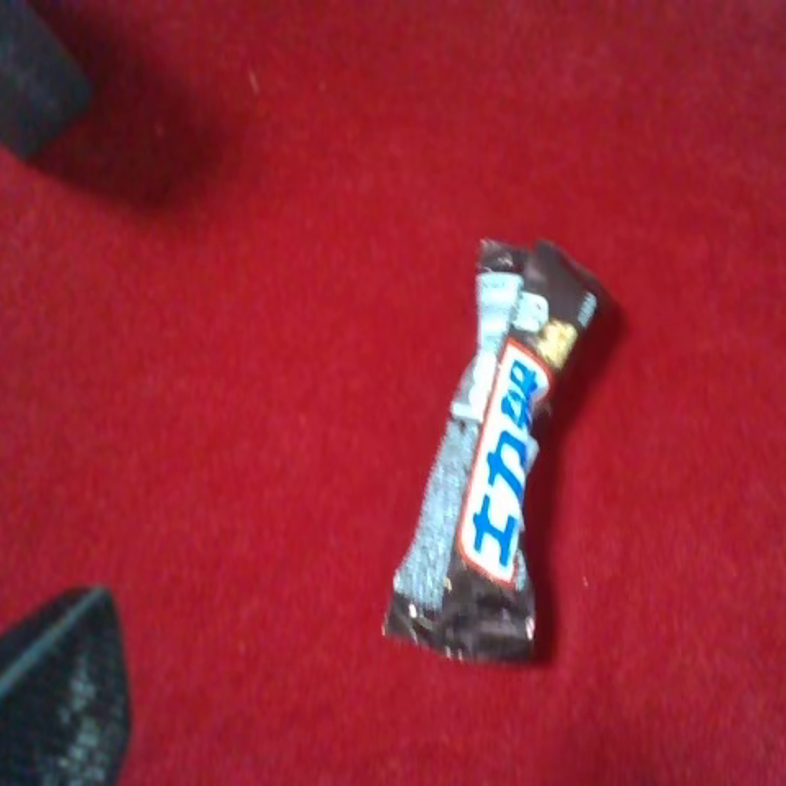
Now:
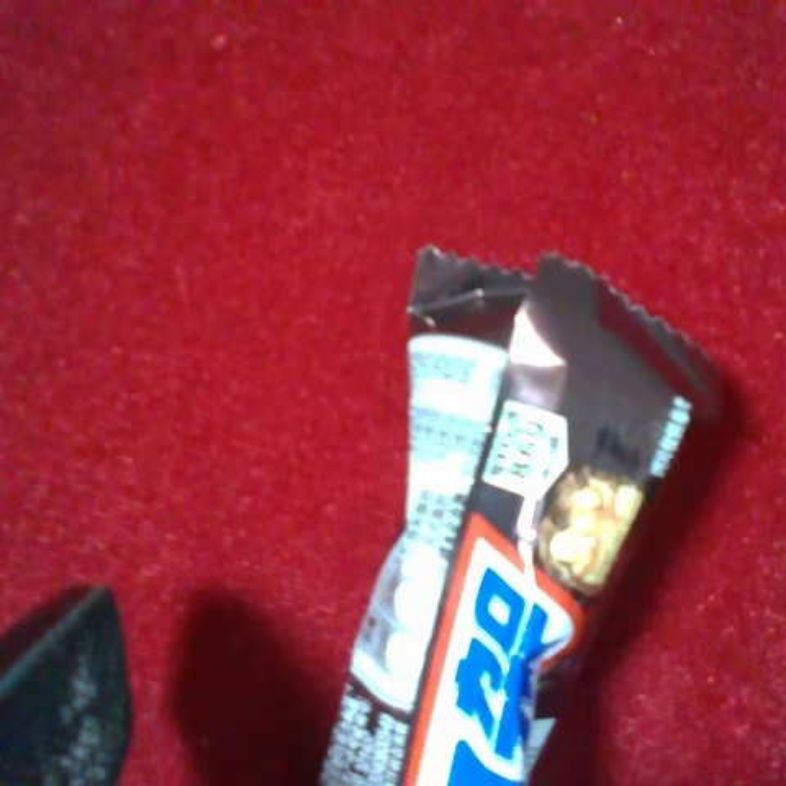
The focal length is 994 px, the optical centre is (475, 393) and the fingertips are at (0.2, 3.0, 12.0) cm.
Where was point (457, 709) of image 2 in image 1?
[501, 417]
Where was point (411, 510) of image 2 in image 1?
[482, 340]
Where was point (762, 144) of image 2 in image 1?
[630, 206]
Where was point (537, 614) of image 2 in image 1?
[535, 377]
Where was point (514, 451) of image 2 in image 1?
[525, 311]
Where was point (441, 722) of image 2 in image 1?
[493, 423]
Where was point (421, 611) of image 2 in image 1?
[486, 378]
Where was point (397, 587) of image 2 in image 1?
[474, 369]
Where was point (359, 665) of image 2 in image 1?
[456, 409]
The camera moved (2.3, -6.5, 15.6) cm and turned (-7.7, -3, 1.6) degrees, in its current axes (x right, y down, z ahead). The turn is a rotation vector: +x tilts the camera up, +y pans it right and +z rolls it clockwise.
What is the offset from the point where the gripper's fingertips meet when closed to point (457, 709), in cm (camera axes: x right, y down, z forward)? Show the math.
Same point in image 1: (501, 417)
Lens distortion: small
With the camera's turn undone = (501, 417) rotated by (7.7, 3, -1.6) degrees = (552, 281)
Disparity in y = 281 − 709 = -428 px
Pixels from centre = 281 − 393 = -112 px
Depth = (focal length × move down − pixels from centre × move ahead) ÷ disparity = (994 × (-6.5) − (-112) × 15.6) ÷ (-428) = (-6461 − (-1747.2)) ÷ (-428) = -4713.8 ÷ (-428) = 11.0 cm
Right of the camera = (x − centre x) × depth ÷ focal length = (457 − 475) × 11.0 ÷ 994 = -0.2 cm
Down from the camera = (y − centre y) × depth ÷ focal length = (709 − 393) × 11.0 ÷ 994 = 3.5 cm
Offset = (right, down, depth) − fingertips = (-0.2, 3.5, 11.0) − (0.2, 3.0, 12.0) = (-0.4, 0.5, -1.0) cm
Would closing now pinch that exact spot? yes
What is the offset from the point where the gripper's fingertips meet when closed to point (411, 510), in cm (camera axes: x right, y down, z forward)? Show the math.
Same point in image 1: (482, 340)
Lens distortion: small
With the camera's turn undone = (482, 340) rotated by (7.7, 3, -1.6) degrees = (531, 203)
Disparity in y = 203 − 510 = -307 px
Pixels from centre = 203 − 393 = -190 px
Depth = (focal length × move down − pixels from centre × move ahead) ÷ disparity = (994 × (-6.5) − (-190) × 15.6) ÷ (-307) = (-6461 − (-2964)) ÷ (-307) = -3497 ÷ (-307) = 11.4 cm
Right of the camera = (x − centre x) × depth ÷ focal length = (411 − 475) × 11.4 ÷ 994 = -0.7 cm
Down from the camera = (y − centre y) × depth ÷ focal length = (510 − 393) × 11.4 ÷ 994 = 1.3 cm
Offset = (right, down, depth) − fingertips = (-0.7, 1.3, 11.4) − (0.2, 3.0, 12.0) = (-0.9, -1.7, -0.6) cm
Would closing now pinch that exact spot? maybe
